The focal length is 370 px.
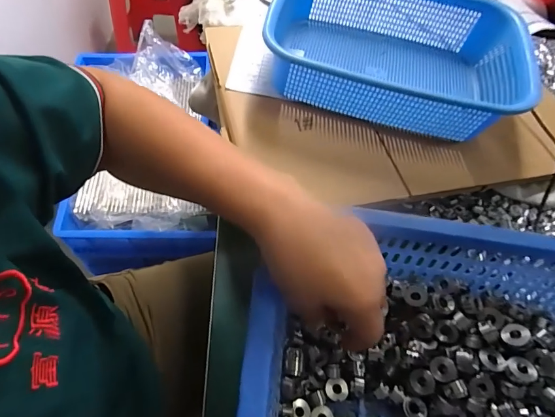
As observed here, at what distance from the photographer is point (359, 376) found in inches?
13.84

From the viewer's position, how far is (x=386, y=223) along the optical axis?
1.090 ft

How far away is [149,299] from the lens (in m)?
0.50

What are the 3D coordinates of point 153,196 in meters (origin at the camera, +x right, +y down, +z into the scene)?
(-0.289, -0.028, 0.815)

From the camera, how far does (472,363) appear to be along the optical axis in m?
0.34

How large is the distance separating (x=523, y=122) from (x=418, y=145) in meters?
0.14

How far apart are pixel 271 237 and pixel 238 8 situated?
0.49 meters

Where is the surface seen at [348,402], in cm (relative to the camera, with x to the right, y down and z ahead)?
(6.1, 17.5, 35.6)

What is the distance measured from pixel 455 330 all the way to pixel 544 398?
2.94 inches

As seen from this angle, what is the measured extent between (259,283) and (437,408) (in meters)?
0.19

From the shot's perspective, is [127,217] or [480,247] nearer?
[480,247]

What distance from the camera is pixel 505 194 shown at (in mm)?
469

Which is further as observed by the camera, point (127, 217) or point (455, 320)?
point (127, 217)

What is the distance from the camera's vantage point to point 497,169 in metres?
0.44

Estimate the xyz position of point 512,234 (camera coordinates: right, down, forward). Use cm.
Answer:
(19.0, 2.0, 34.0)

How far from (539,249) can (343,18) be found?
371 millimetres

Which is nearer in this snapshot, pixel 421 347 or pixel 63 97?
pixel 63 97

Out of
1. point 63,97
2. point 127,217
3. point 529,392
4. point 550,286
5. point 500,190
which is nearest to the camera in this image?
point 63,97

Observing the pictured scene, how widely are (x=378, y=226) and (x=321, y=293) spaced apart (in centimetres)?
9.8

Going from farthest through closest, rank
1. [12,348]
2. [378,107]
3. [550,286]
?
[378,107], [550,286], [12,348]

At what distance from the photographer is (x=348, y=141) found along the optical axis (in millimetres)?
437

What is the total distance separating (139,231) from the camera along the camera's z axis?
767 mm

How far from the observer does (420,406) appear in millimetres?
343
